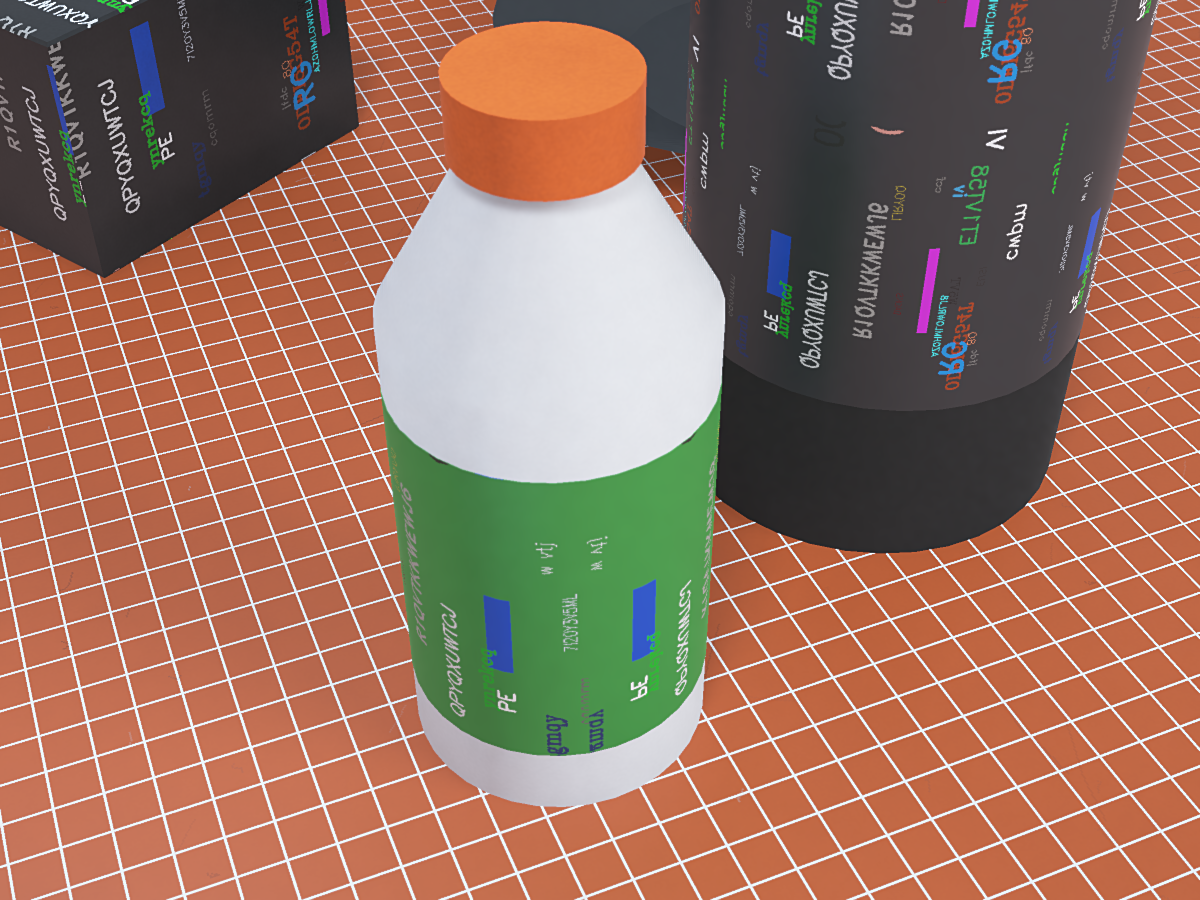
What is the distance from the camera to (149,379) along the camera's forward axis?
0.399 m

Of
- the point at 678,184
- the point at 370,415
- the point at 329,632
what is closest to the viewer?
the point at 329,632

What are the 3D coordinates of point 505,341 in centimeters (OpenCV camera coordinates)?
(-1.4, -1.6, 23.8)

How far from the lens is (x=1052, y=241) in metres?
0.308

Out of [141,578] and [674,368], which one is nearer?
[674,368]

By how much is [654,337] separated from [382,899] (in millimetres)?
115

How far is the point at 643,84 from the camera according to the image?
231 mm

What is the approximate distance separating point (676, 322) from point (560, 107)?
0.039 m

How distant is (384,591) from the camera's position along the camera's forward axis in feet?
1.127

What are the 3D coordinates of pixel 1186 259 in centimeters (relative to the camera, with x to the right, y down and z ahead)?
(15.8, -5.1, 43.7)

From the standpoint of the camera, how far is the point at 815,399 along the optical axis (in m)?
0.329

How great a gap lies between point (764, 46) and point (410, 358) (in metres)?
0.093

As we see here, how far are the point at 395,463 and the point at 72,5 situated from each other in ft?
0.657

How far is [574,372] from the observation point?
0.239 m

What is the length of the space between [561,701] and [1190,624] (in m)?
0.140

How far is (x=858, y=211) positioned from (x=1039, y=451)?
0.283 ft

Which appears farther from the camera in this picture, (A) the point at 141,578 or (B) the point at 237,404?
(B) the point at 237,404

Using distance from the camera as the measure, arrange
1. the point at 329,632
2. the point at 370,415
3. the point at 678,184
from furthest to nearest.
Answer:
1. the point at 678,184
2. the point at 370,415
3. the point at 329,632

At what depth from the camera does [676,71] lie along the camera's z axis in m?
0.510

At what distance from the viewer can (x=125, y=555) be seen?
0.352 meters

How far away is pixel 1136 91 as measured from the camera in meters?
0.308

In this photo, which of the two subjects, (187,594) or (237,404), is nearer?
(187,594)

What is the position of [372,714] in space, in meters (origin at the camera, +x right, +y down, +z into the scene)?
(-0.045, 0.052, 0.318)
